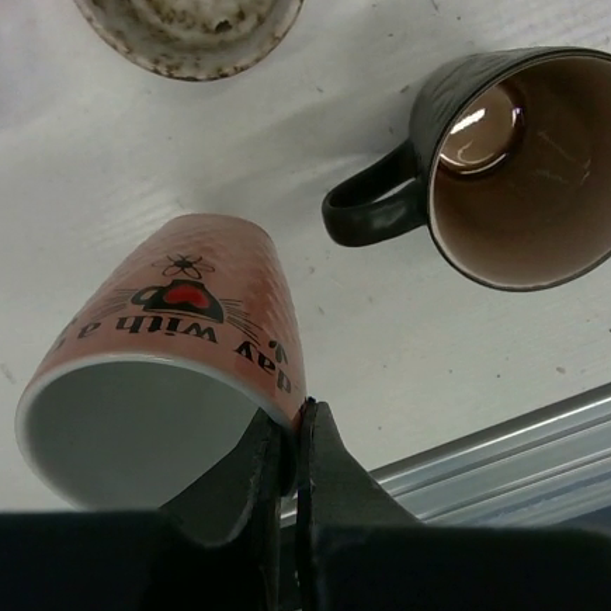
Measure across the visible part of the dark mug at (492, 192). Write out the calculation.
Physical size: about 6.3 cm
Endpoints: (469, 276), (534, 47)
Size in the image = sqrt((534 - 469)^2 + (276 - 47)^2) = 238 px
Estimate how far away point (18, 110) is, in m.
0.205
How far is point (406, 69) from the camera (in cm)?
20.6
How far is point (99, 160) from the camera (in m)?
0.217
